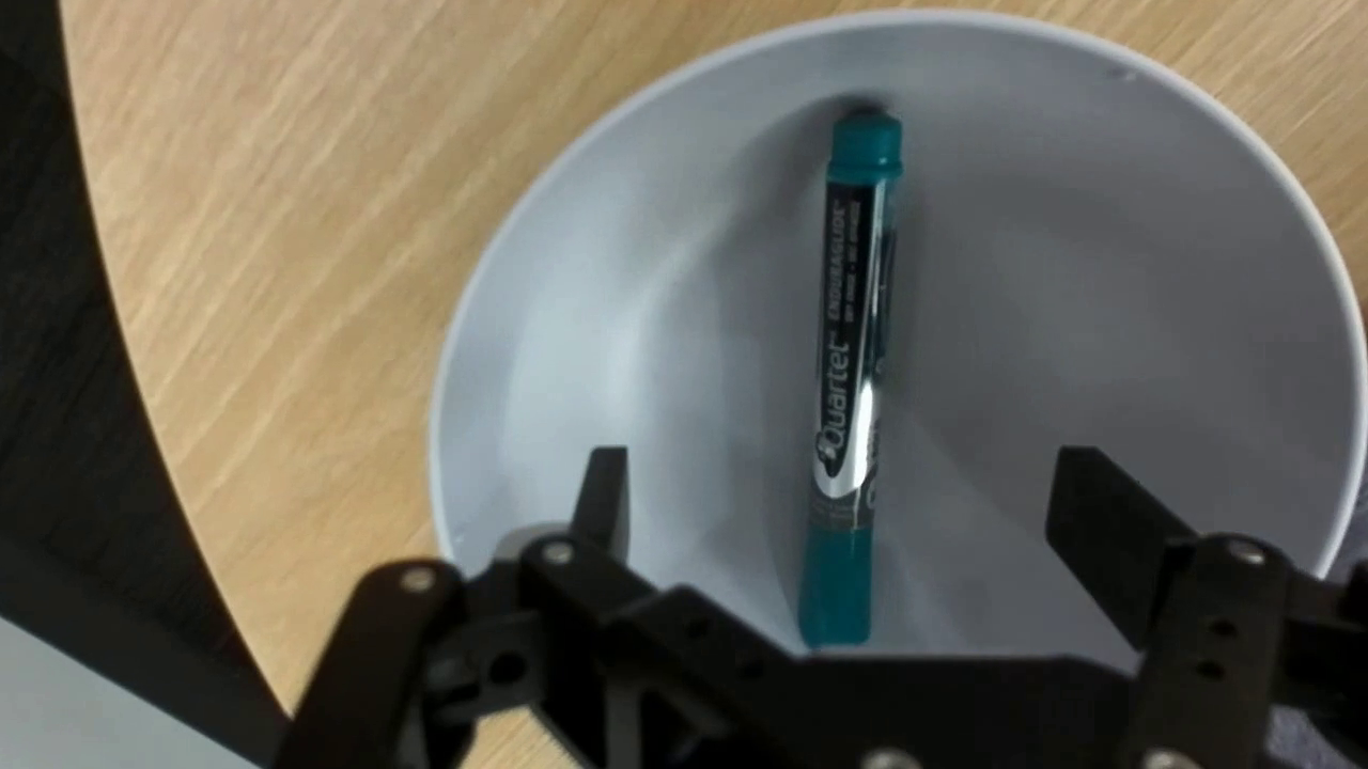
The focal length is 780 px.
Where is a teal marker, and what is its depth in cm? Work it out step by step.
Location: (861, 172)
Endpoints: (818, 376), (881, 381)
Size in the image = sqrt((881 - 818)**2 + (381 - 376)**2) = 63 px
Real size ~ 1.4 cm
Distance = focal length * real size / size in the image = 780 * 1.4 / 63 = 17.3 cm
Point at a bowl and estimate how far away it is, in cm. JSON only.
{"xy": [1128, 313], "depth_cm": 17.8}
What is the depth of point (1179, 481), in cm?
17.7
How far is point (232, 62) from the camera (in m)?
0.174
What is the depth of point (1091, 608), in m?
0.189
